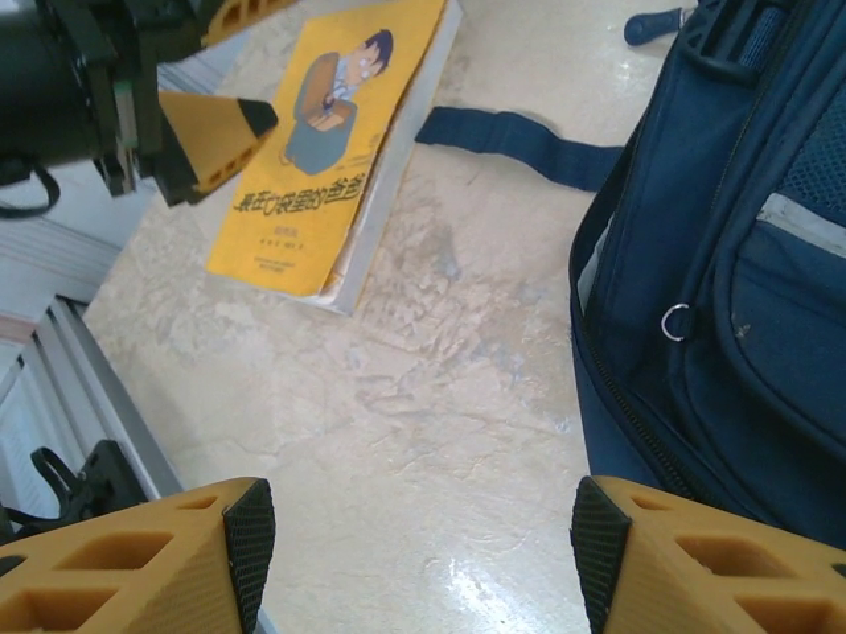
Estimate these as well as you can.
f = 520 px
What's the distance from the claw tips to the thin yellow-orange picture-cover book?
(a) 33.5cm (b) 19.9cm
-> (a) 33.5cm
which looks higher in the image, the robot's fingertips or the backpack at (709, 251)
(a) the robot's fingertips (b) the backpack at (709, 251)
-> (b) the backpack at (709, 251)
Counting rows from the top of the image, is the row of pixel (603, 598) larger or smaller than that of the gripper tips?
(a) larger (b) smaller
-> (a) larger
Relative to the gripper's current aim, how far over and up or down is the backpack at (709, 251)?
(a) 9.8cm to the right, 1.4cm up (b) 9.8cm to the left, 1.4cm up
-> (a) 9.8cm to the right, 1.4cm up
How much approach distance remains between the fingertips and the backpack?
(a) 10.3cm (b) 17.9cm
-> (a) 10.3cm
